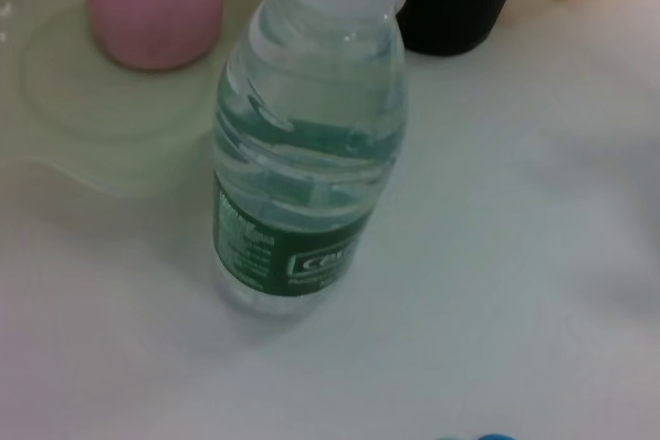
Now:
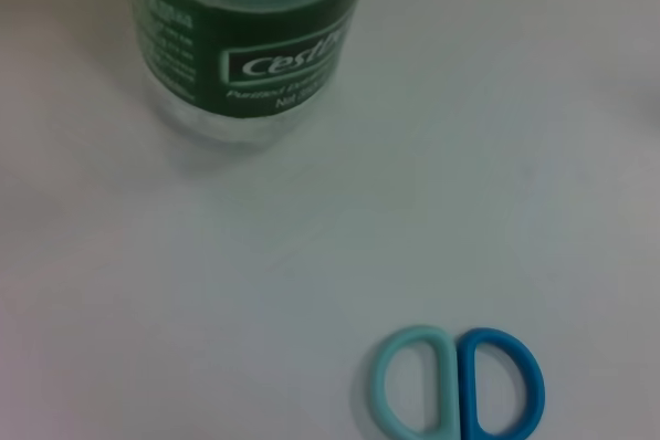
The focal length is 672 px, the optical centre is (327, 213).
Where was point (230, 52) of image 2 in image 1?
[297, 256]
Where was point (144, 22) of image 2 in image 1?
[234, 242]
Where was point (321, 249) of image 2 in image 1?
[358, 388]
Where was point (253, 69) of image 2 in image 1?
[310, 264]
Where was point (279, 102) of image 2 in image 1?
[322, 283]
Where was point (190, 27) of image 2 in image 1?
[272, 244]
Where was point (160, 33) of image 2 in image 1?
[247, 248]
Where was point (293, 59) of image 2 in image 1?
[335, 255]
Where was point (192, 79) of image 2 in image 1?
[265, 274]
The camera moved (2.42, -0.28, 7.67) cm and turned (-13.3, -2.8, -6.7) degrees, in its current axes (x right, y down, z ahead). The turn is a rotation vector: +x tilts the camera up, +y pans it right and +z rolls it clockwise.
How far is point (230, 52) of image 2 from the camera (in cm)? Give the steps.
Same point in image 1: (297, 256)
Lens distortion: small
Corrected for the turn = (297, 256) rotated by (13.3, 2.8, 6.7) degrees = (334, 97)
Disparity in x = 334 − 230 = 104 px
Pixels from centre = 334 − 327 = 7 px
Depth = (focal length × move right − pixels from centre × move ahead) / disparity = (672 × 2.42 − 7 × 7.67) / 104 = (1626.24 − 53.69) / 104 = 1572.55 / 104 = 15.1 cm
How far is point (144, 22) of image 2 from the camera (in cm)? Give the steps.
Same point in image 1: (234, 242)
Lens distortion: small
Corrected for the turn = (234, 242) rotated by (13.3, 2.8, 6.7) degrees = (272, 76)
Disparity in x = 272 − 144 = 128 px
Pixels from centre = 272 − 327 = -55 px
Depth = (focal length × move right − pixels from centre × move ahead) / disparity = (672 × 2.42 − (-55) × 7.67) / 128 = (1626.24 − (-421.85)) / 128 = 2048.09 / 128 = 16.0 cm
